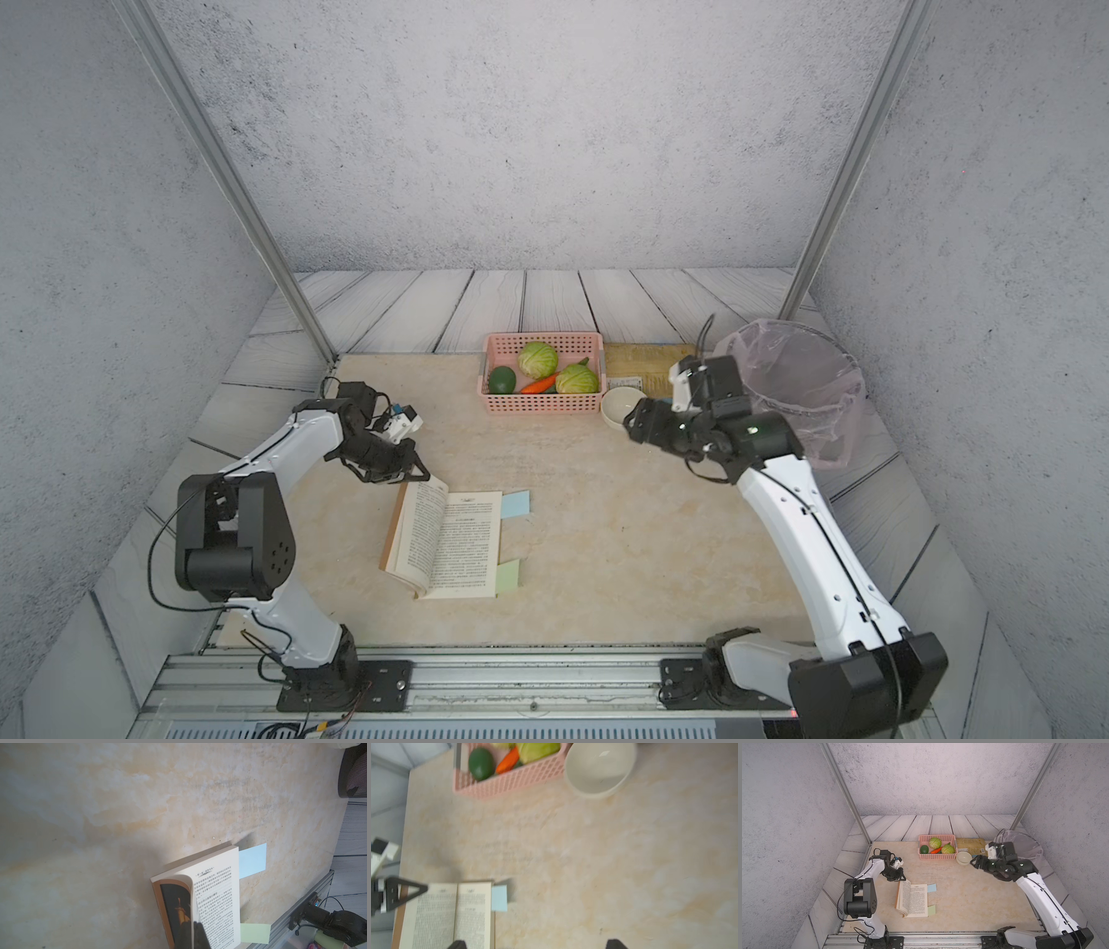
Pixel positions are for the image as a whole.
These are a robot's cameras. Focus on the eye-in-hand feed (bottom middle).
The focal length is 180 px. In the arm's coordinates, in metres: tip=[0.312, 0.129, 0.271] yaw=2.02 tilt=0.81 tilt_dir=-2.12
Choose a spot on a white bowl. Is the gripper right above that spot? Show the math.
White bowl: pixel (602, 761)
Spot straight below the gripper: (614, 893)
Error right in the picture ≈ 0.000 m
Error up in the picture ≈ 0.218 m
Picture right, in the arm's axes = (cos(yaw), sin(yaw)) = (cos(2.02), sin(2.02)) = (-0.434, 0.901)
Picture up, in the arm's axes = (-sin(yaw), cos(yaw)) = (-0.901, -0.434)
Move = error right × picture right + error up × picture up = 0.000 × (-0.434, 0.901) + 0.218 × (-0.901, -0.434) = (-0.196, -0.095) m
New position = tip + move = (0.312, 0.129) + (-0.196, -0.095) = (0.116, 0.034) m
Length of the move = √((-0.196)² + (-0.095)²) = 0.218 m
Lined up (within 0.02 m)? 0.218 ≥ 0.02, so no
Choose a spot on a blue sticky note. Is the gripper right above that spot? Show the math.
Blue sticky note: pixel (499, 898)
Spot straight below the gripper: (614, 893)
Error right in the picture ≈ -0.253 m
Error up in the picture ≈ -0.023 m
Picture right, in the arm's axes = (cos(yaw), sin(yaw)) = (cos(2.02), sin(2.02)) = (-0.434, 0.901)
Picture up, in the arm's axes = (-sin(yaw), cos(yaw)) = (-0.901, -0.434)
Move = error right × picture right + error up × picture up = -0.253 × (-0.434, 0.901) + (-0.023) × (-0.901, -0.434) = (0.131, -0.218) m
New position = tip + move = (0.312, 0.129) + (0.131, -0.218) = (0.443, -0.089) m
Length of the move = √(0.131² + (-0.218)²) = 0.254 m
Lined up (within 0.02 m)? 0.254 ≥ 0.02, so no
